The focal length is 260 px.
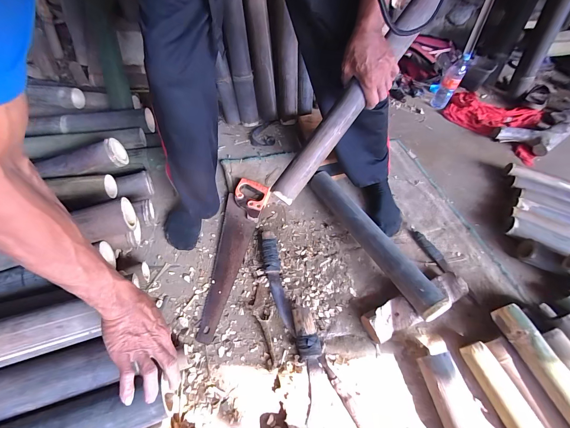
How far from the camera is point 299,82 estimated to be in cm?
101.8

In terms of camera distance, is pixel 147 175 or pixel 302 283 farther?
pixel 147 175

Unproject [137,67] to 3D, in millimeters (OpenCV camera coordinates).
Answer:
(-626, -621, 1111)

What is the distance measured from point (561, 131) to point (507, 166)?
0.42 metres

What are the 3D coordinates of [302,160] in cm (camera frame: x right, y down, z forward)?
(3.8, -11.3, 56.1)

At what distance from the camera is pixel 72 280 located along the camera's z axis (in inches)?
13.00

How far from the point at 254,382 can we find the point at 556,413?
1.957 feet

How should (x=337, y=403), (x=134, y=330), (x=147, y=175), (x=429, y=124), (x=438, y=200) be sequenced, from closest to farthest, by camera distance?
(x=134, y=330)
(x=337, y=403)
(x=147, y=175)
(x=438, y=200)
(x=429, y=124)

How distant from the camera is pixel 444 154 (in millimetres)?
1118

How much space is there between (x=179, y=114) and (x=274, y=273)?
453 millimetres

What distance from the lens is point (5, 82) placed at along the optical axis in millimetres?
204

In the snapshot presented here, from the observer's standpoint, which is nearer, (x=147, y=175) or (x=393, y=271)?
(x=393, y=271)

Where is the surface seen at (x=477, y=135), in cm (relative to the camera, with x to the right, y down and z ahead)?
(84.8, -34.5, 115.8)

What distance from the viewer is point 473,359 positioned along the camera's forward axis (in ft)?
1.95

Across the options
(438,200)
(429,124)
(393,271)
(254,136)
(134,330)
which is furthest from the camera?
(429,124)

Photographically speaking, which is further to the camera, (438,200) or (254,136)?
(254,136)

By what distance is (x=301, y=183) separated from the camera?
1.859ft

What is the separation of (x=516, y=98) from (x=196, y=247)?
168.0 cm

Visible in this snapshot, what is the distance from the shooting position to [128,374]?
0.38m

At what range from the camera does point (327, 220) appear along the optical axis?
85.9cm

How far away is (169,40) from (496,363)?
0.92 meters

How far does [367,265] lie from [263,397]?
0.43 m

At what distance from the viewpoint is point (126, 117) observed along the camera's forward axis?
0.86 metres
